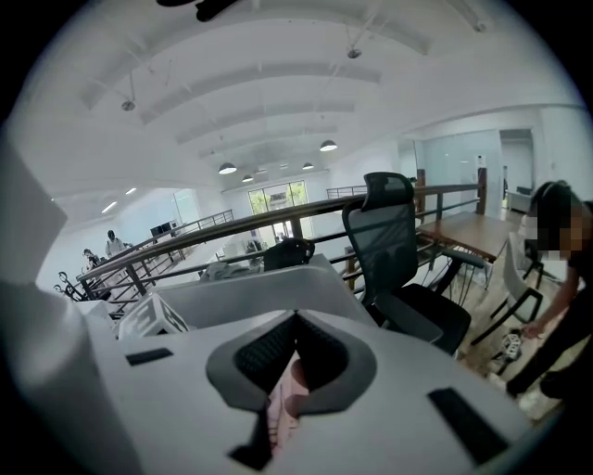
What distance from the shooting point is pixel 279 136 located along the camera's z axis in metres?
4.275

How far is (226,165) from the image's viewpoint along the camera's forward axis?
3214 millimetres

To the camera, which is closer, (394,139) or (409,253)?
(409,253)

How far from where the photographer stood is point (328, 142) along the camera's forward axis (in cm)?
339.9

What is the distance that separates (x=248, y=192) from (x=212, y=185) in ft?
5.591

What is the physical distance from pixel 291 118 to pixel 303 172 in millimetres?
2874

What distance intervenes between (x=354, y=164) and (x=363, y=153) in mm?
647

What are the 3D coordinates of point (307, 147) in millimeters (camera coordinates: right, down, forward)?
(409, -3916, 5292)

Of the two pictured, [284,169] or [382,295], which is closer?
[382,295]

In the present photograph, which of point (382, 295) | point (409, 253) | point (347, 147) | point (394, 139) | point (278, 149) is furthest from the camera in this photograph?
point (278, 149)

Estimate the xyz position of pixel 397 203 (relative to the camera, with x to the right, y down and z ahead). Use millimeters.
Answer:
(503, -179, 607)

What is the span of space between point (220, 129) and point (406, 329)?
5.100 metres

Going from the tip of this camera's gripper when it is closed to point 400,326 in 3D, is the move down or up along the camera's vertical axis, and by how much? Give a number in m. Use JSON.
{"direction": "down", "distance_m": 0.187}

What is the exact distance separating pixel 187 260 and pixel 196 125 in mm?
3623

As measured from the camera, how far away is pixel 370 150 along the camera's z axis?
11.909ft

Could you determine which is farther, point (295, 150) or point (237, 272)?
point (295, 150)

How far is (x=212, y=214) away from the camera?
5.319 m

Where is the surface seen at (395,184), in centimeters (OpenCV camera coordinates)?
(47.5, -26.7, 57.2)

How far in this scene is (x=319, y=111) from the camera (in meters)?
3.259

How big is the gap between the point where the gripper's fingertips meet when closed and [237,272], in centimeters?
49.8

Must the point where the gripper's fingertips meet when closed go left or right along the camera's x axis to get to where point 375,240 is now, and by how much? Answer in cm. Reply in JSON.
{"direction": "right", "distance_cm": 38.1}

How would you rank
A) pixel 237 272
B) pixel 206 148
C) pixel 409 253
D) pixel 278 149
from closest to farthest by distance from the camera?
pixel 237 272
pixel 409 253
pixel 206 148
pixel 278 149

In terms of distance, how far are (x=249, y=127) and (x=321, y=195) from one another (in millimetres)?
4579

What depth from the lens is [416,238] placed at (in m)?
0.673

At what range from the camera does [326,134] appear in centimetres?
456.1

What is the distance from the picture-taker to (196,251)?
3.713 meters

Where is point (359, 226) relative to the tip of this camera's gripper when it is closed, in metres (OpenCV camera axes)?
(0.282, -0.108, 0.486)
